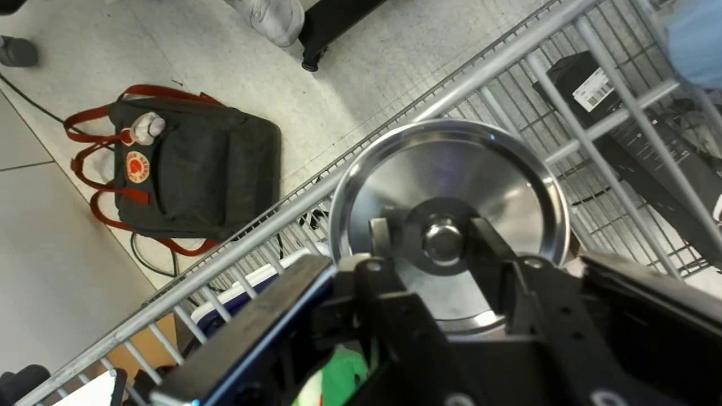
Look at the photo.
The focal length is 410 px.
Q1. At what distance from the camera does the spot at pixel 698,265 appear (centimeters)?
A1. About 72.6cm

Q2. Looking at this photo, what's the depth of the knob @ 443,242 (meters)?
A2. About 0.177m

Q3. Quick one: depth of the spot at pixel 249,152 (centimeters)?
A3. About 84.2cm

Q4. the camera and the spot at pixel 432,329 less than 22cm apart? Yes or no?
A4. Yes

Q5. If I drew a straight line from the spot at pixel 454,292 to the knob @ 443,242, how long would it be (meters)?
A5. About 0.025m

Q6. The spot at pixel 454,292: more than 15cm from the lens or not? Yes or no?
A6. Yes

